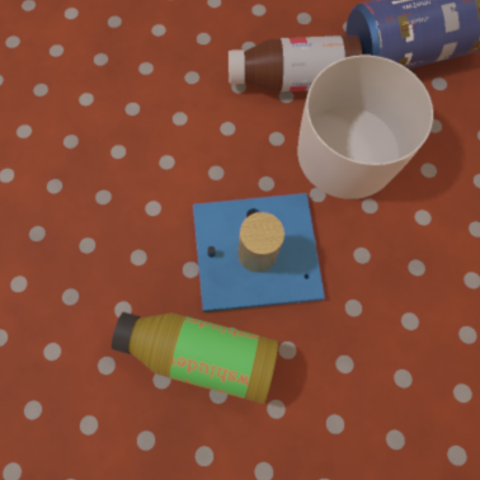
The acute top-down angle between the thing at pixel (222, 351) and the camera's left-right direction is 14 deg.
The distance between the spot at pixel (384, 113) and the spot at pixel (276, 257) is 17.4 cm.
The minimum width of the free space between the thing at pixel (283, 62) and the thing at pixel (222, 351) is 21.6 cm.
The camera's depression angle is 72 deg.
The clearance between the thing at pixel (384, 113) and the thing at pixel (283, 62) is 1.0 cm.
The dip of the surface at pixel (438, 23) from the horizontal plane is 33 deg.
